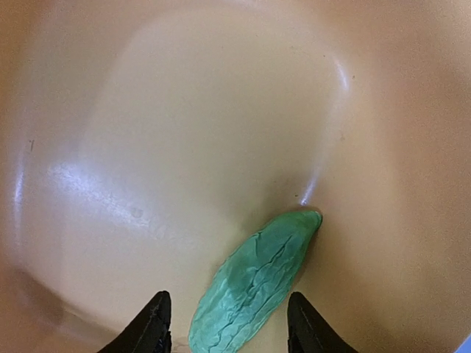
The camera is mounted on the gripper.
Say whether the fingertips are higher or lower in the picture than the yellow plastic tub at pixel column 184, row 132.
lower

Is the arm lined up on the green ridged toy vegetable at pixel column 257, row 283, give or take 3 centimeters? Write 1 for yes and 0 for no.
1

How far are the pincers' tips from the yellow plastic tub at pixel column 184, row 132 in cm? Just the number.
8.5

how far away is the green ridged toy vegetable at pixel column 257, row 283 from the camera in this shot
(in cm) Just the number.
11.5

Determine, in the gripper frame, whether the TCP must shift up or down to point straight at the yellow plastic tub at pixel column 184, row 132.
up

